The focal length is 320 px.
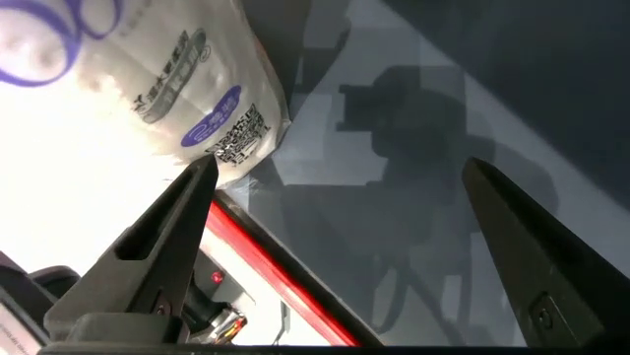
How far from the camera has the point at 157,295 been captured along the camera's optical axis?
0.257 ft

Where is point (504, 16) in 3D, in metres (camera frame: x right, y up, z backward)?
(0.102, 0.088, -0.176)

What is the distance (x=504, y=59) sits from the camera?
0.17m

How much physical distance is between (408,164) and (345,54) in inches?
2.73

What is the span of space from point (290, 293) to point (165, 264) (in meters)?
0.10

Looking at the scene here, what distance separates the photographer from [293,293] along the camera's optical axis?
0.562 feet

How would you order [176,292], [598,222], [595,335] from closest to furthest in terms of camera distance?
1. [595,335]
2. [176,292]
3. [598,222]

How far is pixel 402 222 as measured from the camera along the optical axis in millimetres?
169

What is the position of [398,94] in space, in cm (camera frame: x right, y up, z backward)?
(4.4, 4.5, -17.5)

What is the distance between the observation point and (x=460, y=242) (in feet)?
0.55

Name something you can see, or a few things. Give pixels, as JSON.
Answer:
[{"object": "pack", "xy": [117, 80]}]

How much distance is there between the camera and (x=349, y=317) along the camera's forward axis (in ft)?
0.55

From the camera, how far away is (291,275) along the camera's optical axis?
0.573 feet

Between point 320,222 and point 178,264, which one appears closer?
point 178,264

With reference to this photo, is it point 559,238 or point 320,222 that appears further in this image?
point 320,222

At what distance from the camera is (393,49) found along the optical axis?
6.98 inches

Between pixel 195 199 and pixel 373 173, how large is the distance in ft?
0.32

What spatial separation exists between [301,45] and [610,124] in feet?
0.55
